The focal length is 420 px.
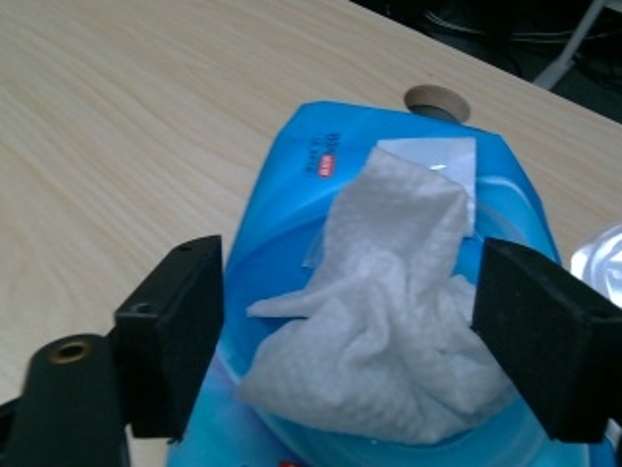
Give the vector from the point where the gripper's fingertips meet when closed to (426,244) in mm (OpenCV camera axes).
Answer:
(23, -4, 4)

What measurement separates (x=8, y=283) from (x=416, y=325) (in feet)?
0.618

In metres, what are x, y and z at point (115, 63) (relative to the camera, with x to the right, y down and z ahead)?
(-0.142, -0.124, 0.305)

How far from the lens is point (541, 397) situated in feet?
0.243

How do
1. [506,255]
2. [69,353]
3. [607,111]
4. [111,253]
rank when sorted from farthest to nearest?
[607,111] → [111,253] → [506,255] → [69,353]

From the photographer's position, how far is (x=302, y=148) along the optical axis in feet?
0.589

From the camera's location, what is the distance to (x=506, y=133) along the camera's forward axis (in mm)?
295

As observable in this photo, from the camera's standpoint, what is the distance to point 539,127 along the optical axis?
30.2cm

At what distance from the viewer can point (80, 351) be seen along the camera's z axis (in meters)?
0.065

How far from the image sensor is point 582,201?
0.855 feet

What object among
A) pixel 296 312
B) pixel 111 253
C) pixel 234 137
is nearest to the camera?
pixel 296 312

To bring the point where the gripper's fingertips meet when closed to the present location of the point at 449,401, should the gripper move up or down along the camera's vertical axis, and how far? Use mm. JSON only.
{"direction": "down", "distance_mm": 36}

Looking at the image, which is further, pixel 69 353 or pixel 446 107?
pixel 446 107

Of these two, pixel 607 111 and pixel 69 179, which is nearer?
pixel 69 179

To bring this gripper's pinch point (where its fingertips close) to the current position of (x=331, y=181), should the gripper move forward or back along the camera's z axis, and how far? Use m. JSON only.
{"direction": "forward", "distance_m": 0.053}

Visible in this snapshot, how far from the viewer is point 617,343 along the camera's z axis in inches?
2.53

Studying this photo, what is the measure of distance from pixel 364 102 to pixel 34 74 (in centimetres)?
23.0

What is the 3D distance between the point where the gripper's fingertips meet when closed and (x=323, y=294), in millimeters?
12

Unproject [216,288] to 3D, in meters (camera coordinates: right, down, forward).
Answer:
(-0.021, 0.012, 0.093)

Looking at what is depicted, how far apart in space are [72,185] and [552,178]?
0.290 metres

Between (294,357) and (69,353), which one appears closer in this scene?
(69,353)

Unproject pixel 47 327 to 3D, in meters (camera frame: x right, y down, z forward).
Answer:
(-0.115, 0.041, 0.183)

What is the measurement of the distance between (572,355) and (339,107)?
14.4 cm

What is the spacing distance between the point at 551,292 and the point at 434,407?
5.2 cm

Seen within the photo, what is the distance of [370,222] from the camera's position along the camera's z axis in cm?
12.4

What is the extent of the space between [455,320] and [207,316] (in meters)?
0.055

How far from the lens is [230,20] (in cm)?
35.6
